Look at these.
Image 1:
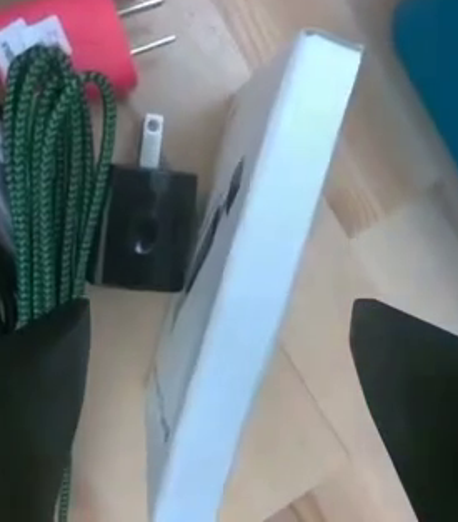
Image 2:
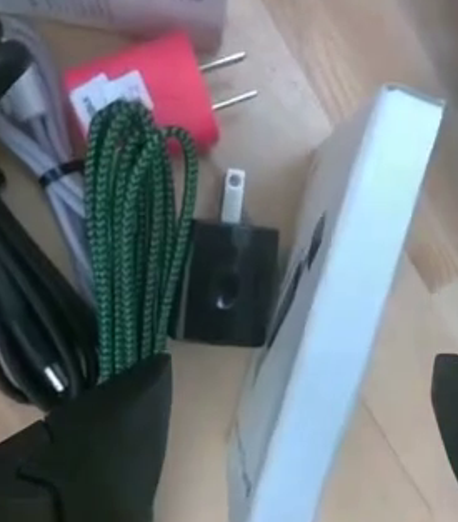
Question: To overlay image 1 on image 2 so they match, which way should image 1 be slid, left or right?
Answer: right

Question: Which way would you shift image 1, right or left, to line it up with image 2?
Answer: right

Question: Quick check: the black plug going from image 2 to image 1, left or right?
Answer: left

